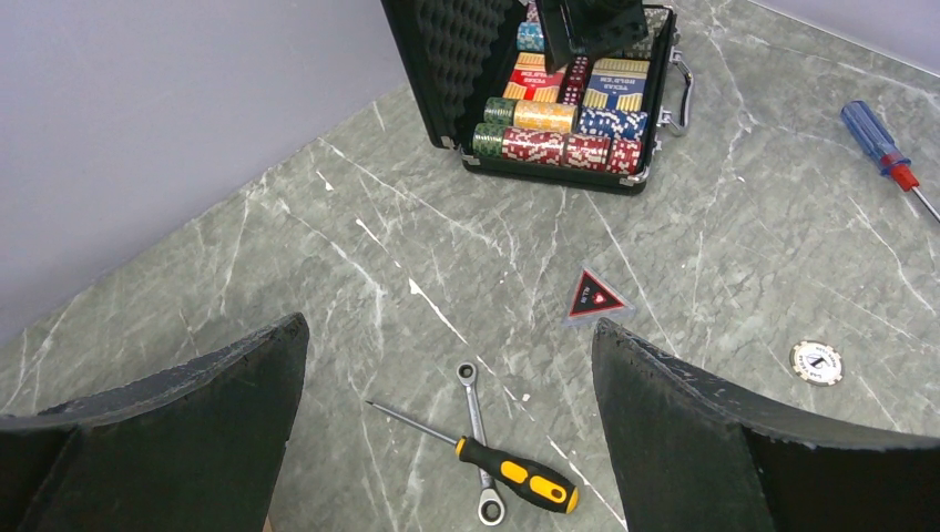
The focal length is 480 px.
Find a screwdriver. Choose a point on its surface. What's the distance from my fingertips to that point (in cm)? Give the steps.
Where the fingertips would meet: at (449, 325), depth ≈ 14.9 cm
Screwdriver: at (537, 482), depth ≈ 36.7 cm
Forward = object depth - fingertip depth = 36.7 - 14.9 = 21.8 cm
Right of the fingertips ≈ 5.9 cm
Down from the fingertips ≈ 14.7 cm
Straight-line distance = √(forward² + right² + down²) = √(21.8² + 5.9² + 14.7²) = 26.9 cm
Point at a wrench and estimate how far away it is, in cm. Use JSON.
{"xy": [491, 510], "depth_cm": 38.8}
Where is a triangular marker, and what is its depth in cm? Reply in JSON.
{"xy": [595, 302], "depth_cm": 46.3}
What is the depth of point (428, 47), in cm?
45.3
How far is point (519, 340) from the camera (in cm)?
45.8
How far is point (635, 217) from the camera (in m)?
0.506
